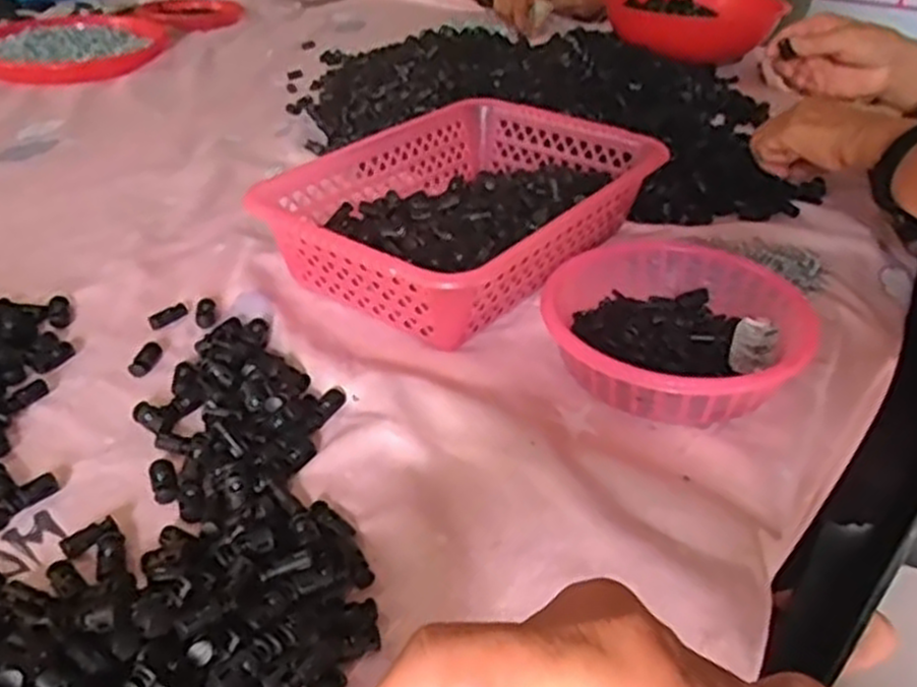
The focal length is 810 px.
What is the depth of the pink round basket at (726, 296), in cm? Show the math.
Edge pixels: (541, 296), (812, 357)
Physical size: about 18.2 cm
Apparent size = sqrt((812 - 541)^2 + (357 - 296)^2) = 278 px
Distance = focal length * physical size / apparent size = 810 * 18.2 / 278 = 53.0 cm
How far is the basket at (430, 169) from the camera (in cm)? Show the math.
Edge pixels: (305, 288), (656, 139)
Physical size: about 31.1 cm
Apparent size = sqrt((656 - 305)^2 + (288 - 139)^2) = 381 px
Distance = focal length * physical size / apparent size = 810 * 31.1 / 381 = 66.1 cm
